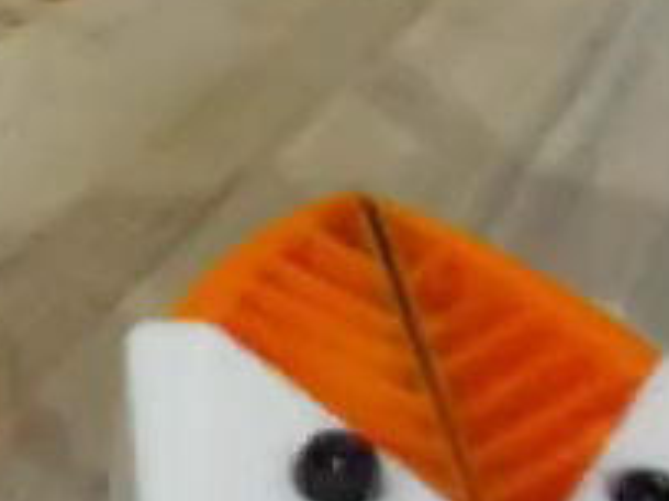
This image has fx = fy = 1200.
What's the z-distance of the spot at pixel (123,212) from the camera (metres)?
0.453 m
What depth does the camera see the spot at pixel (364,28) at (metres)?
0.615 m
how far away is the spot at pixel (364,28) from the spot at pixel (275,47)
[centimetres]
5.8 cm
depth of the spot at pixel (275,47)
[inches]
22.8 in
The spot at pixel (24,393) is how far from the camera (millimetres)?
370 mm
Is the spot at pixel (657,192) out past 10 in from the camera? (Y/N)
Y
